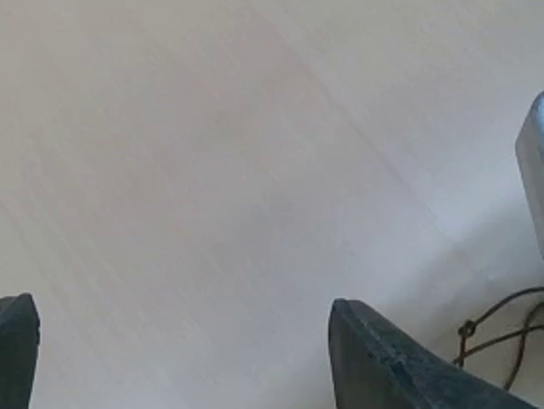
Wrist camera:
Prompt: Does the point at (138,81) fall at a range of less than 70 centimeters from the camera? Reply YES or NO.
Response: YES

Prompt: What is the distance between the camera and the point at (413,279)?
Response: That's 33 centimeters.

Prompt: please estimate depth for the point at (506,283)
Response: 33 centimeters.

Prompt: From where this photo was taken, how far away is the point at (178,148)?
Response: I'd estimate 35 centimeters.

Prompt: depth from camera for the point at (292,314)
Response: 33 centimeters or so.

